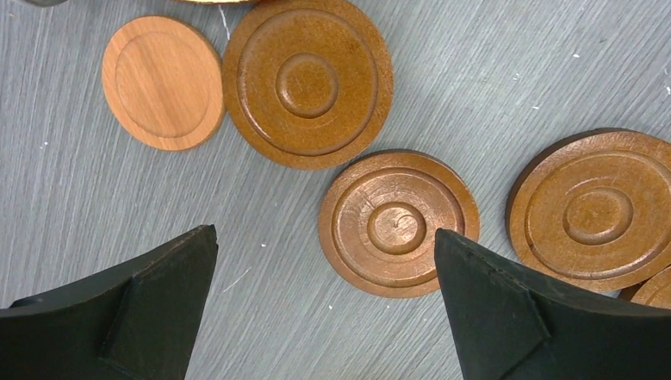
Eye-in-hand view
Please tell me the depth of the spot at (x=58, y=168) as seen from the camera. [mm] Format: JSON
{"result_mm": 289}
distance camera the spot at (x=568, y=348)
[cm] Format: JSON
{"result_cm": 6.7}
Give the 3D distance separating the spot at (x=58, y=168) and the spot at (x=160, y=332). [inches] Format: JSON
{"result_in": 10.3}
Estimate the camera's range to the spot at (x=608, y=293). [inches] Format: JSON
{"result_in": 10.2}
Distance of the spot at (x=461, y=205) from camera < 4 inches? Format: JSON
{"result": false}
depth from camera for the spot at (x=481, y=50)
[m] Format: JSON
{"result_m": 0.223}
